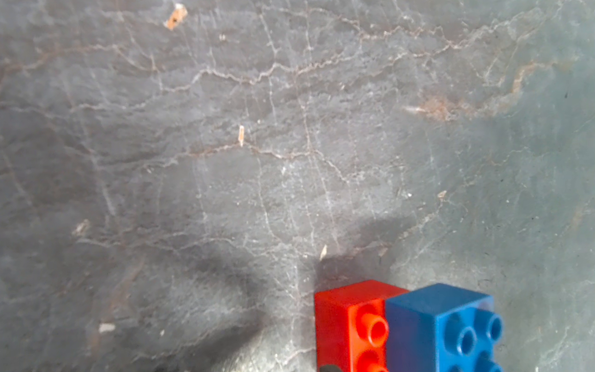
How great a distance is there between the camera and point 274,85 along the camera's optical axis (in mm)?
115

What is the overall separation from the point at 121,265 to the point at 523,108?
0.237m

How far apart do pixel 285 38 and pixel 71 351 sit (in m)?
0.118

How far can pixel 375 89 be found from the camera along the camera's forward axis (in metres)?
0.145

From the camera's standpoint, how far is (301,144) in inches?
4.77

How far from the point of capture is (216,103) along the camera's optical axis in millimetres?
102

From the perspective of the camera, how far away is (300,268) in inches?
4.66

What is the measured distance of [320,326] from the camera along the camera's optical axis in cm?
11.9

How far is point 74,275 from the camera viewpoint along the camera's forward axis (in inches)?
2.93

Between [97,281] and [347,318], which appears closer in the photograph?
[97,281]

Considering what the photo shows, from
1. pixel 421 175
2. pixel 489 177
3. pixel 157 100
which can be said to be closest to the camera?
pixel 157 100

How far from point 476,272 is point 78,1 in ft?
0.687

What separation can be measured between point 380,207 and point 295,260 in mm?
48

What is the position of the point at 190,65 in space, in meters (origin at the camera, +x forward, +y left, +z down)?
(0.097, 0.034, -0.036)

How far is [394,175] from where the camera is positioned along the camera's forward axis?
0.150 meters

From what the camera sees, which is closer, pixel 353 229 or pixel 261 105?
pixel 261 105

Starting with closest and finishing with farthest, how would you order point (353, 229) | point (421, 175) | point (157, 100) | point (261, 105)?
point (157, 100), point (261, 105), point (353, 229), point (421, 175)

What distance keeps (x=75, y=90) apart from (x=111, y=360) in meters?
0.073

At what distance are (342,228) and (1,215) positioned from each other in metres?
0.114

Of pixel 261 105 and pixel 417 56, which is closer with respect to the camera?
pixel 261 105

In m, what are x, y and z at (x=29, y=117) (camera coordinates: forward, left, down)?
(0.071, 0.070, -0.017)

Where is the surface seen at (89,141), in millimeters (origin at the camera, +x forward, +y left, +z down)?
(79, 58, -12)

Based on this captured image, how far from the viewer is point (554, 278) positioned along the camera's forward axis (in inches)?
9.34
